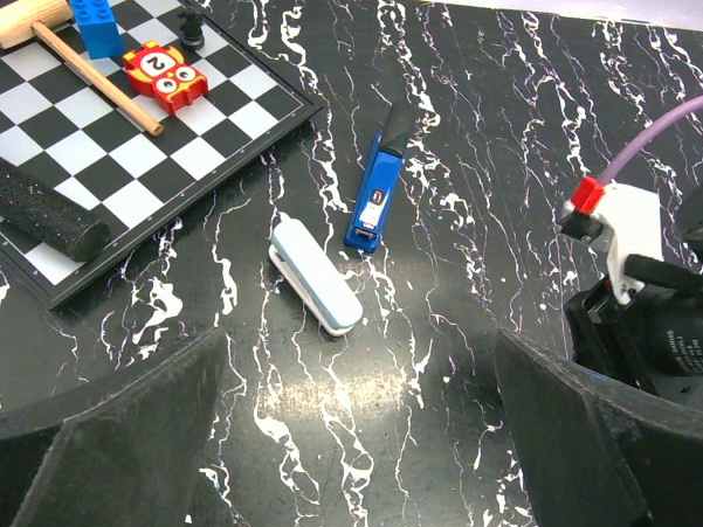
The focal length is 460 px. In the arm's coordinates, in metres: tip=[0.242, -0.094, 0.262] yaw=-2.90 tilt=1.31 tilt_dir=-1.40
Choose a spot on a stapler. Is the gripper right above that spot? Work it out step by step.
Stapler: at (295, 251)
Where the gripper would land: (289, 429)
Offset right in the image ≈ -0.010 m
Offset up in the image ≈ 0.135 m
Image right, in the arm's axes = (cos(yaw), sin(yaw)) = (cos(-2.90), sin(-2.90)) = (-0.971, -0.239)
Image up, in the arm's axes = (-sin(yaw), cos(yaw)) = (0.239, -0.971)
Move = offset right × image right + offset up × image up = -0.010 × (-0.971, -0.239) + 0.135 × (0.239, -0.971) = (0.042, -0.129) m
Target = tip + move = (0.242, -0.094) + (0.042, -0.129) = (0.284, -0.223) m
Length of the move = √(0.042² + (-0.129)²) = 0.136 m
Lined up (within 0.02 m)? 0.136 ≥ 0.02, so no
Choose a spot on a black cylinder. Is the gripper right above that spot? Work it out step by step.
Black cylinder: at (42, 213)
Where the gripper would land: (289, 429)
Offset right in the image ≈ -0.199 m
Offset up in the image ≈ 0.141 m
Image right, in the arm's axes = (cos(yaw), sin(yaw)) = (cos(-2.90), sin(-2.90)) = (-0.971, -0.239)
Image up, in the arm's axes = (-sin(yaw), cos(yaw)) = (0.239, -0.971)
Move = offset right × image right + offset up × image up = -0.199 × (-0.971, -0.239) + 0.141 × (0.239, -0.971) = (0.227, -0.089) m
Target = tip + move = (0.242, -0.094) + (0.227, -0.089) = (0.469, -0.183) m
Length of the move = √(0.227² + (-0.089)²) = 0.244 m
Lined up (within 0.02 m)? 0.244 ≥ 0.02, so no
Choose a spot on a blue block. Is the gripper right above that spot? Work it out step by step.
Blue block: at (95, 18)
Where the gripper would land: (289, 429)
Offset right in the image ≈ -0.208 m
Offset up in the image ≈ 0.345 m
Image right, in the arm's axes = (cos(yaw), sin(yaw)) = (cos(-2.90), sin(-2.90)) = (-0.971, -0.239)
Image up, in the arm's axes = (-sin(yaw), cos(yaw)) = (0.239, -0.971)
Move = offset right × image right + offset up × image up = -0.208 × (-0.971, -0.239) + 0.345 × (0.239, -0.971) = (0.284, -0.285) m
Target = tip + move = (0.242, -0.094) + (0.284, -0.285) = (0.526, -0.379) m
Length of the move = √(0.284² + (-0.285)²) = 0.402 m
Lined up (within 0.02 m)? 0.402 ≥ 0.02, so no
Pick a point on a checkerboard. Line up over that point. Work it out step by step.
Checkerboard: at (63, 133)
Where the gripper would land: (289, 429)
Offset right in the image ≈ -0.220 m
Offset up in the image ≈ 0.242 m
Image right, in the arm's axes = (cos(yaw), sin(yaw)) = (cos(-2.90), sin(-2.90)) = (-0.971, -0.239)
Image up, in the arm's axes = (-sin(yaw), cos(yaw)) = (0.239, -0.971)
Move = offset right × image right + offset up × image up = -0.220 × (-0.971, -0.239) + 0.242 × (0.239, -0.971) = (0.271, -0.182) m
Target = tip + move = (0.242, -0.094) + (0.271, -0.182) = (0.513, -0.276) m
Length of the move = √(0.271² + (-0.182)²) = 0.326 m
Lined up before moving (within 0.02 m)? 0.326 ≥ 0.02, so no
